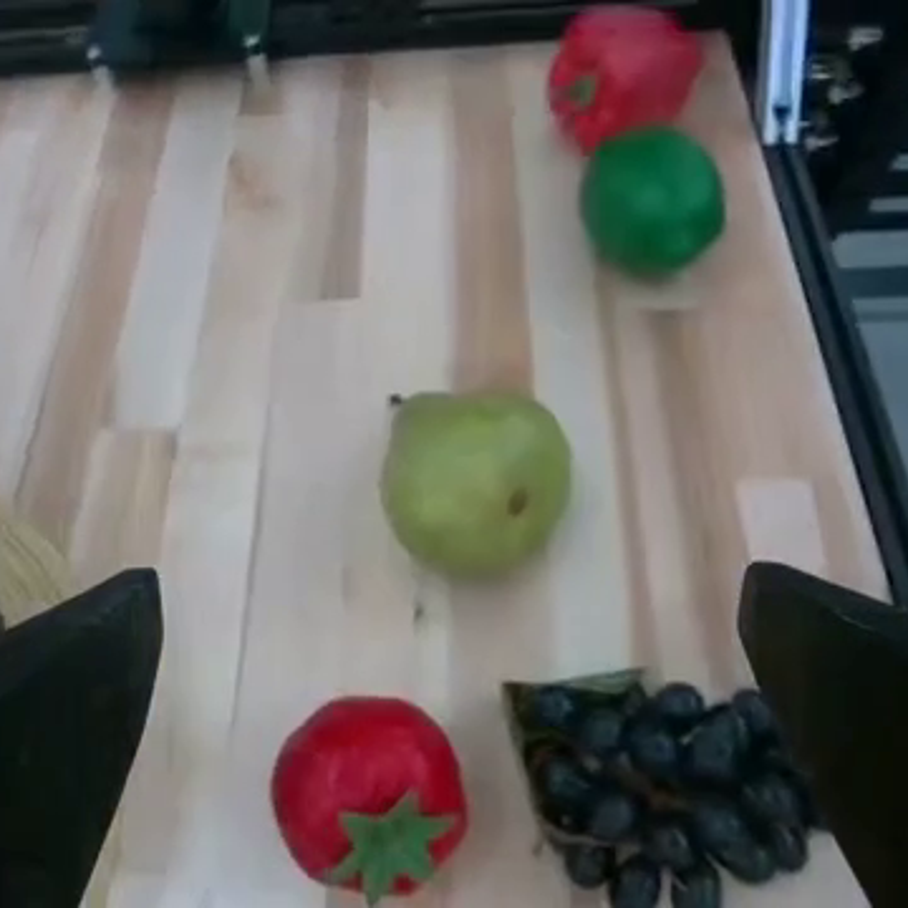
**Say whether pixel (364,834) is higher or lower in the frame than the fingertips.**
lower

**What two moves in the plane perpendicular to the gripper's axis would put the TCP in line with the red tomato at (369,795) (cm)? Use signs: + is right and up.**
[-1.3, -13.2]

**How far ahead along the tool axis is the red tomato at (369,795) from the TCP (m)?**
0.110

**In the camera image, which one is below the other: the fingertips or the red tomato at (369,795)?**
the red tomato at (369,795)

